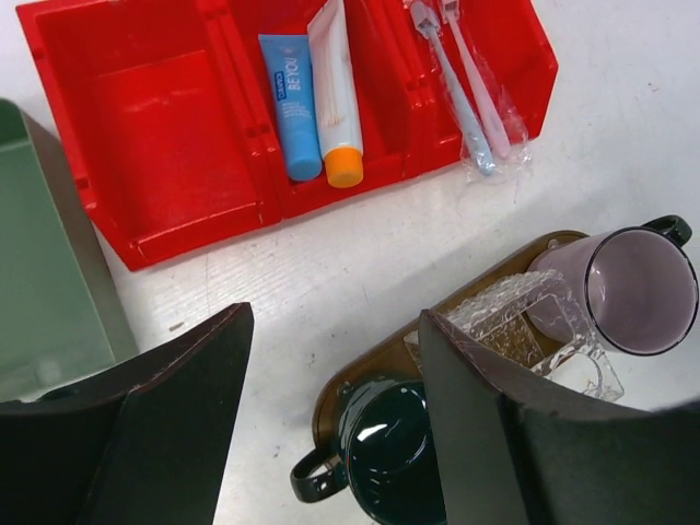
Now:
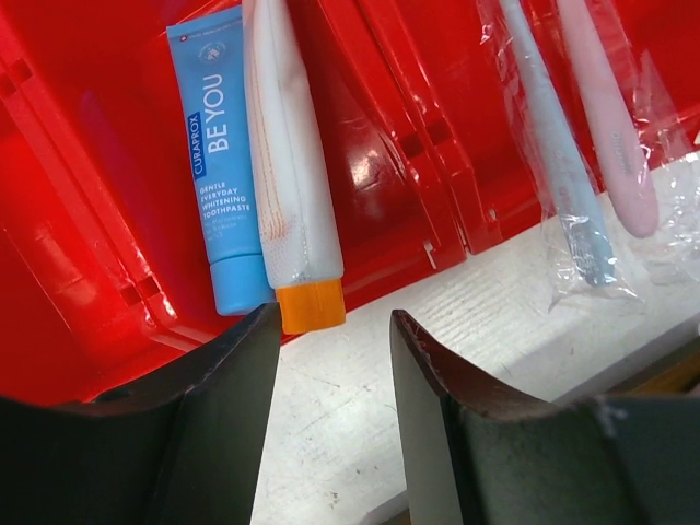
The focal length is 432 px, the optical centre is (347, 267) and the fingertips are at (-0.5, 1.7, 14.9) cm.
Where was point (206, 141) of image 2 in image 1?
[287, 84]
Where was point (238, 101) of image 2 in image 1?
[306, 70]
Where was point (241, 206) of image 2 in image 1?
[307, 115]
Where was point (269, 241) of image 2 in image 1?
[327, 128]
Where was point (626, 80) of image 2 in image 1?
[493, 92]
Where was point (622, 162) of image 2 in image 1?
[494, 126]
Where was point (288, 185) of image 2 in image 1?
[343, 101]
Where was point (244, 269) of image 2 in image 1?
[309, 142]
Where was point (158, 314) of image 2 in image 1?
[266, 145]
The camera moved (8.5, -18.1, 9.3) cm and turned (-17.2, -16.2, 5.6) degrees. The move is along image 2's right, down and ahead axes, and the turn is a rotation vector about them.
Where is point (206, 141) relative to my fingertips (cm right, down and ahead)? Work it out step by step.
In image 1: (287, 84)
Lens distortion: small
With the camera's turn undone = (287, 84) rotated by (17.2, 16.2, -5.6) degrees = (383, -94)
Disparity in y = -94 − 141 = -235 px
Pixels from centre = -94 − 267 = -361 px
Depth = (focal length × move down − pixels from centre × move ahead) / disparity = (432 × (-18.1) − (-361) × 9.3) / (-235) = (-7819.2 − (-3357.3)) / (-235) = -4461.9 / (-235) = 19.0 cm
Right of the camera = (x − centre x) × depth / focal length = (206 − 347) × 19.0 / 432 = -6.2 cm
Down from the camera = (y − centre y) × depth / focal length = (141 − 267) × 19.0 / 432 = -5.5 cm
From the fingertips = (right, down, depth) − fingertips = (-6.2, -5.5, 19.0) − (-0.5, 1.7, 14.9) = (-5.7, -7.2, 4.1) cm
Between the fingers? no
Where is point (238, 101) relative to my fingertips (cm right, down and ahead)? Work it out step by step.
In image 1: (306, 70)
Lens distortion: small
With the camera's turn undone = (306, 70) rotated by (17.2, 16.2, -5.6) degrees = (404, -121)
Disparity in y = -121 − 101 = -222 px
Pixels from centre = -121 − 267 = -388 px
Depth = (focal length × move down − pixels from centre × move ahead) / disparity = (432 × (-18.1) − (-388) × 9.3) / (-222) = (-7819.2 − (-3608.4)) / (-222) = -4210.8 / (-222) = 19.0 cm
Right of the camera = (x − centre x) × depth / focal length = (238 − 347) × 19.0 / 432 = -4.8 cm
Down from the camera = (y − centre y) × depth / focal length = (101 − 267) × 19.0 / 432 = -7.3 cm
From the fingertips = (right, down, depth) − fingertips = (-4.8, -7.3, 19.0) − (-0.5, 1.7, 14.9) = (-4.3, -9.0, 4.1) cm
Between the fingers? no
